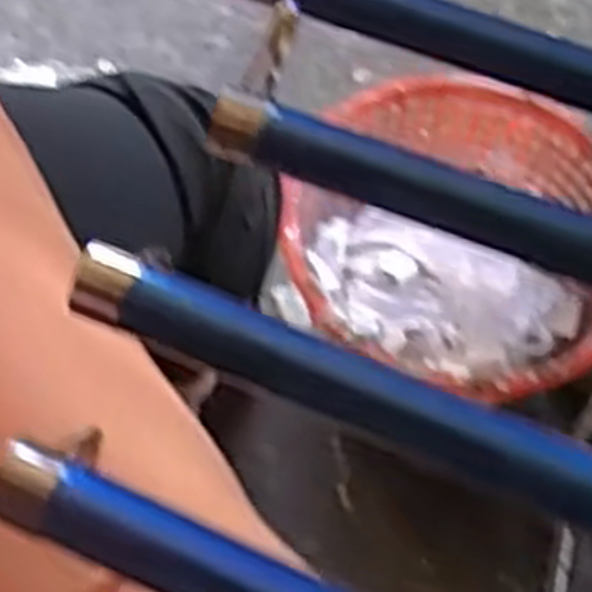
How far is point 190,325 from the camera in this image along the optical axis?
8.68 inches

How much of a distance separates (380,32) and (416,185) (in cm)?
4.8

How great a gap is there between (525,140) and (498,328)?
0.177 meters

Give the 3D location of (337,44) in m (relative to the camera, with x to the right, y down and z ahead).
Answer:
(0.047, -0.288, 1.294)

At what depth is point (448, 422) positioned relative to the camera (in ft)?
0.696

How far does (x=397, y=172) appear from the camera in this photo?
0.785 feet

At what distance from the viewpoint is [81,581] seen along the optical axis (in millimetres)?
255

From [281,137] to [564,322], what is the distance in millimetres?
742

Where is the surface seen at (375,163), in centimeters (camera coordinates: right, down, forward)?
(1.7, -2.8, 24.0)

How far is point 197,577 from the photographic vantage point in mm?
199

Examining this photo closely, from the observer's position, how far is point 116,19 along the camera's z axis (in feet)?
4.396

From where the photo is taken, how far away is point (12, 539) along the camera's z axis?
264 millimetres

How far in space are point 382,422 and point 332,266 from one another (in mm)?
785

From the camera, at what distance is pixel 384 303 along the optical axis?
95.9cm

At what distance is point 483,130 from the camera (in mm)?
996

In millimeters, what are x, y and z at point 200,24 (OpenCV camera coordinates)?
(-112, -321, 1331)
